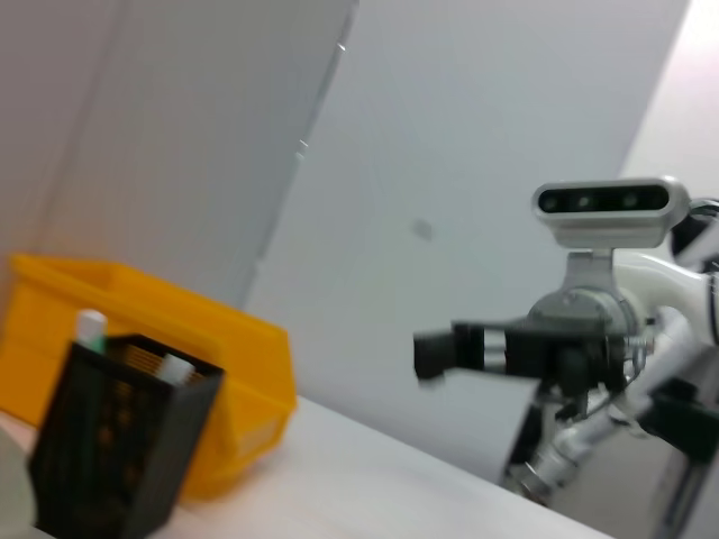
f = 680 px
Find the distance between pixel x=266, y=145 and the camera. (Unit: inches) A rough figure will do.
About 32 inches from the camera.
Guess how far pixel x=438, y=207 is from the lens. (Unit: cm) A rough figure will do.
Somewhere near 87 centimetres.
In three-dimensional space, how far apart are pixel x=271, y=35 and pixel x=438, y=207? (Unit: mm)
The distance is about 292 millimetres.
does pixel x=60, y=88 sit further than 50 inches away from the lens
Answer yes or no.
No.
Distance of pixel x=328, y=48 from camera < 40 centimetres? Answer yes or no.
No.
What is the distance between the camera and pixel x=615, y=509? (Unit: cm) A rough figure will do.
I'd say 238 centimetres.
